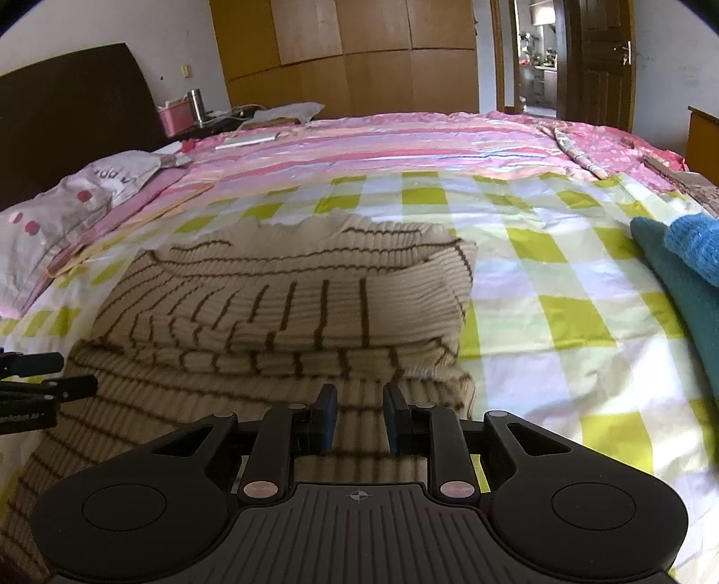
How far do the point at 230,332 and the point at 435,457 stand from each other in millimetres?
183

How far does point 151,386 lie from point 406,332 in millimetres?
192

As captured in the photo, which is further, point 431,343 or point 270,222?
point 270,222

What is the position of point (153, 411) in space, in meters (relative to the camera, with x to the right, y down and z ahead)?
(-0.145, 0.072, 0.196)

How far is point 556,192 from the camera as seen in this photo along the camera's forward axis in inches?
15.48

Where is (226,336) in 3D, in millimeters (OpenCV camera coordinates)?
(-90, 18, 214)

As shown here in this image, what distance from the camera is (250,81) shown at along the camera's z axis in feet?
5.858

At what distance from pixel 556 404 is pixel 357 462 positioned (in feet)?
0.402

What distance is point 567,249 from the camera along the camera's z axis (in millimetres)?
290

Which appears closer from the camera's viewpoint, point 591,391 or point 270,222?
point 591,391

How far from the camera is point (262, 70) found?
173.2 cm

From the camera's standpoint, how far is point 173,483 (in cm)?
5.2

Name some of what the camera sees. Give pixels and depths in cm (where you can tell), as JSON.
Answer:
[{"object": "dark green garment", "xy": [674, 279]}, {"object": "sweater", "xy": [288, 306], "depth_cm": 23.7}]

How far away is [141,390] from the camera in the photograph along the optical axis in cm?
21.2

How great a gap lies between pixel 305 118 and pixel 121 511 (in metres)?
1.489

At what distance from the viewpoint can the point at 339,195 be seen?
0.443 metres

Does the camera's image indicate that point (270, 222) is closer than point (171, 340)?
No

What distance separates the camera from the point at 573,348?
0.199 m
